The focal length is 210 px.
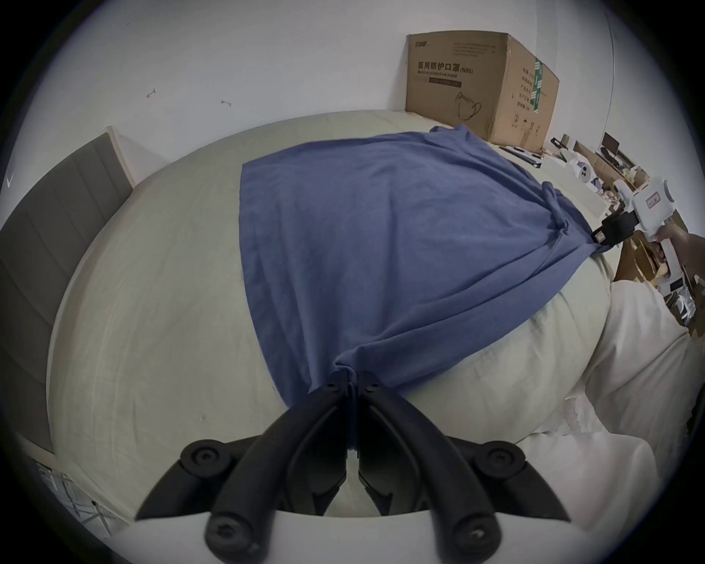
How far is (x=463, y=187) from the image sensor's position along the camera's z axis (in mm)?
263

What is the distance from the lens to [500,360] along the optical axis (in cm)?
12.8

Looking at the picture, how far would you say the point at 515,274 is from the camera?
0.563 feet

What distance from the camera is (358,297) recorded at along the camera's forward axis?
0.519 feet

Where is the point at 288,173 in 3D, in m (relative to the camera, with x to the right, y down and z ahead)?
(-0.104, -0.177, 0.298)

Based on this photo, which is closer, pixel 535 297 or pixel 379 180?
pixel 535 297

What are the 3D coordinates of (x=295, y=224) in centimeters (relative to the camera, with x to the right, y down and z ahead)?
(-6.2, -6.3, 21.2)

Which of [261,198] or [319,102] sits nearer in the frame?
[261,198]

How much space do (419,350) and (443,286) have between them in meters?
0.061

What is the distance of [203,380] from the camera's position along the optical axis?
12.0cm

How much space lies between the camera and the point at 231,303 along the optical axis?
16.2cm

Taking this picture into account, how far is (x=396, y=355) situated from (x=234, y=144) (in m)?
0.805

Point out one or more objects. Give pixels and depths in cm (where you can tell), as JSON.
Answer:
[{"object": "grey headboard", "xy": [45, 245]}, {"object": "shirt", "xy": [382, 236], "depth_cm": 19.5}]

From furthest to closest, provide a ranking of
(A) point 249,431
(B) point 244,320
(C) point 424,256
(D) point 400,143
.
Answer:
(D) point 400,143 > (C) point 424,256 > (B) point 244,320 > (A) point 249,431

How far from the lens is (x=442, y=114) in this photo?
0.696 metres

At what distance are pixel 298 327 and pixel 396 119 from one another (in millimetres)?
869

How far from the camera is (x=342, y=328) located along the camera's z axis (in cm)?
14.3

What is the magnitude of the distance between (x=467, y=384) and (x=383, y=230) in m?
0.154
